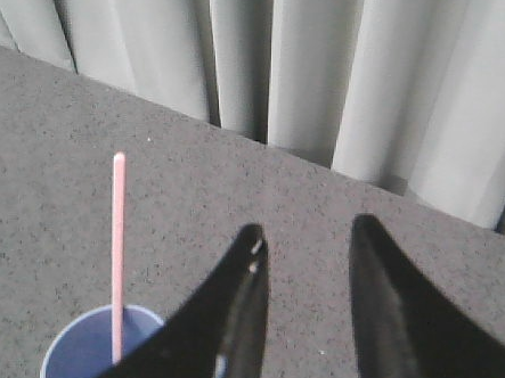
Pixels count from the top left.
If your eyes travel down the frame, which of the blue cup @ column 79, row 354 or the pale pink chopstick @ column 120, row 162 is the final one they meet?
the blue cup
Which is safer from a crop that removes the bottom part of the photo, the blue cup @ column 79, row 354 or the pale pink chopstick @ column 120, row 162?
the pale pink chopstick
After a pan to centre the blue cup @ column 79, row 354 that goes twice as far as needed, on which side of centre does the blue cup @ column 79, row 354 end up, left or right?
right
